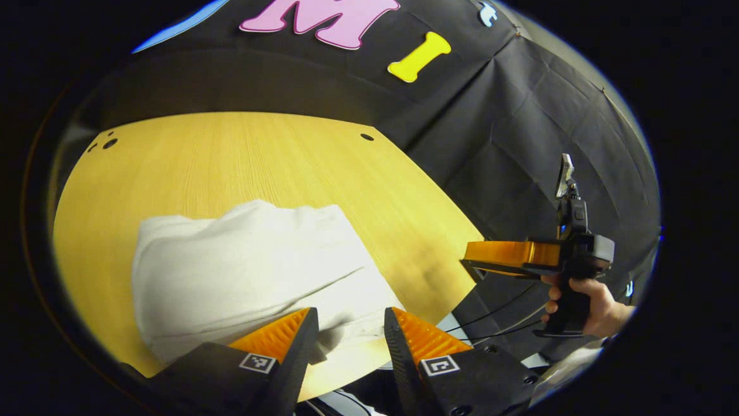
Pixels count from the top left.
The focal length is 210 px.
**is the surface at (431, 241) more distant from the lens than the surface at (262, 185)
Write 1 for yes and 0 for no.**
1

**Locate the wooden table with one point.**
(233, 158)

